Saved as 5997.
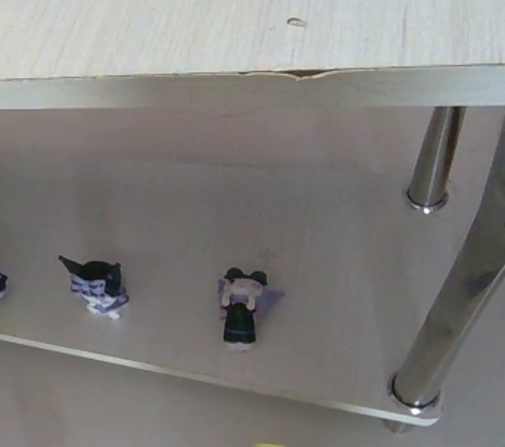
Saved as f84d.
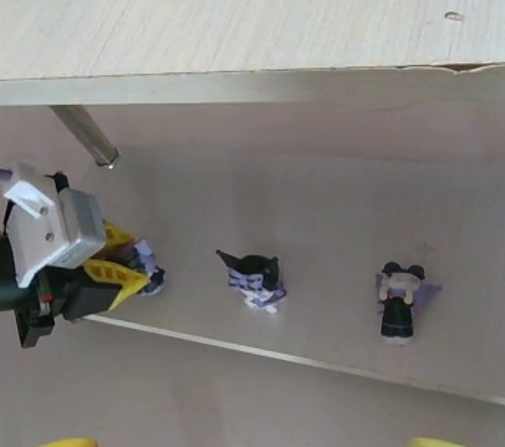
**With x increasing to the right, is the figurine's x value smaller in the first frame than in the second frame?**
yes

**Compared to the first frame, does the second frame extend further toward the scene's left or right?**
left

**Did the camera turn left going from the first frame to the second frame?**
yes

